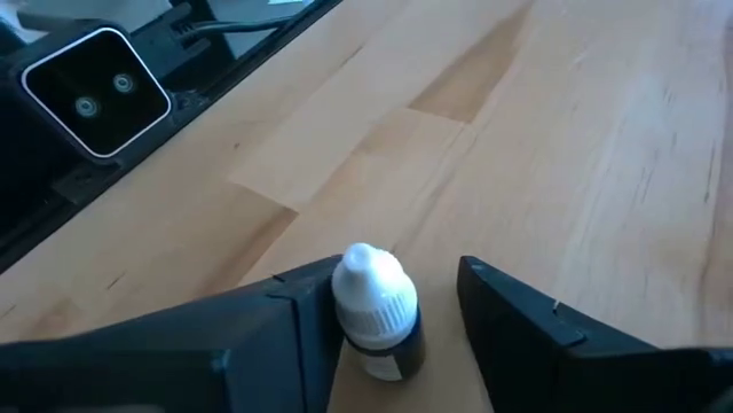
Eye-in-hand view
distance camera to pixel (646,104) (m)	0.13
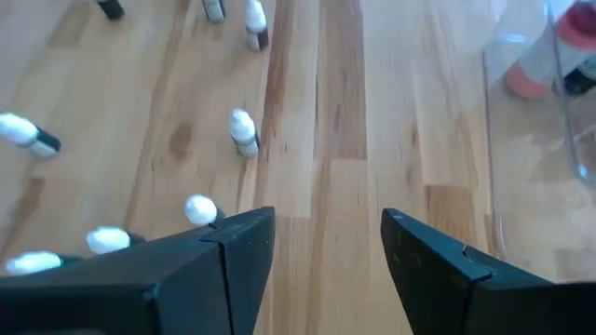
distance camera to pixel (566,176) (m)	0.24
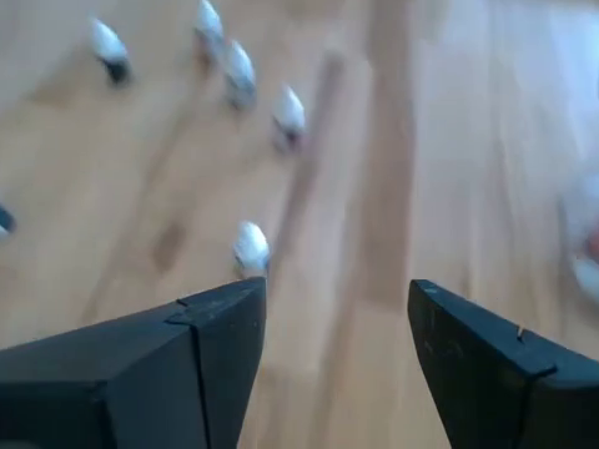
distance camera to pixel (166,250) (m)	0.26
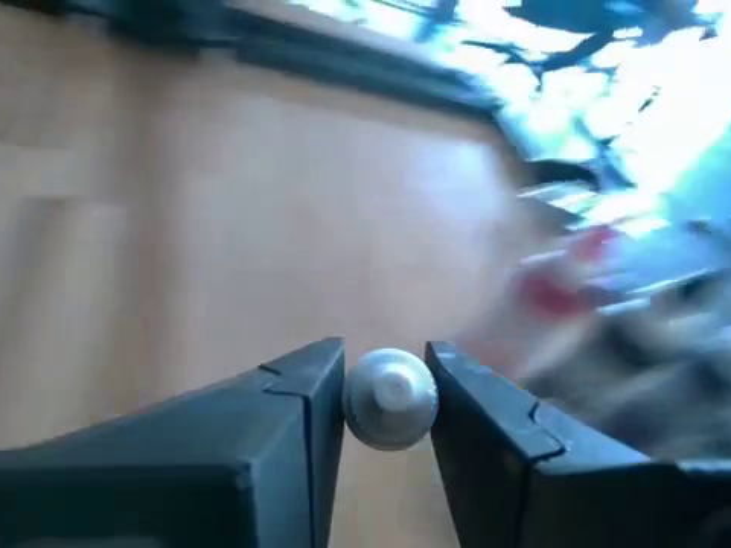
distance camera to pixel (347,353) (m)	0.27
